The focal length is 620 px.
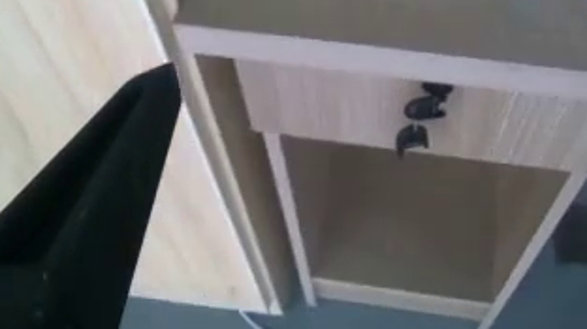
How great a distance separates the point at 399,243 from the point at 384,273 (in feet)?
0.167

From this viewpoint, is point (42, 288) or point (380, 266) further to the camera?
point (380, 266)

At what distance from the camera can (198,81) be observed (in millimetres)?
469

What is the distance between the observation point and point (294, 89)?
0.456 meters

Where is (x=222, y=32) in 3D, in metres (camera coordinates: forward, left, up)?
(0.400, 0.043, 0.083)

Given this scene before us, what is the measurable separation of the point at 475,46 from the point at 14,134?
1.321ft

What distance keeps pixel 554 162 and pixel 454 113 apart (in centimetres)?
10.6

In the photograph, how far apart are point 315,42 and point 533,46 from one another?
137 mm

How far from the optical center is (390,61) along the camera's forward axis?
387mm

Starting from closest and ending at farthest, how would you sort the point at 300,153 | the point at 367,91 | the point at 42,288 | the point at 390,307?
the point at 42,288, the point at 367,91, the point at 300,153, the point at 390,307

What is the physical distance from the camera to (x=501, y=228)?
86.2 cm

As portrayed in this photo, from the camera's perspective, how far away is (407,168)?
3.236 ft

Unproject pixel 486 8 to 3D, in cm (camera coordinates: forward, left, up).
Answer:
(38.8, -12.6, 10.0)

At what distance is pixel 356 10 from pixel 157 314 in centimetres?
77.2

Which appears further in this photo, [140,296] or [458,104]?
[140,296]

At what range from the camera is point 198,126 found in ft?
1.663

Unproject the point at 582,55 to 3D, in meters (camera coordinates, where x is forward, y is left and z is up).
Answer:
(0.365, -0.180, 0.066)

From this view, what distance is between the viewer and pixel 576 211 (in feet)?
3.504

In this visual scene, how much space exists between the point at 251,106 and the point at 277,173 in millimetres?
144

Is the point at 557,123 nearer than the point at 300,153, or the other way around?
the point at 557,123

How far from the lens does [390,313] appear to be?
101.7 centimetres

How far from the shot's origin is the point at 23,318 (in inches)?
3.17

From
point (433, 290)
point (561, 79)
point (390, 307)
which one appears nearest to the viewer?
point (561, 79)
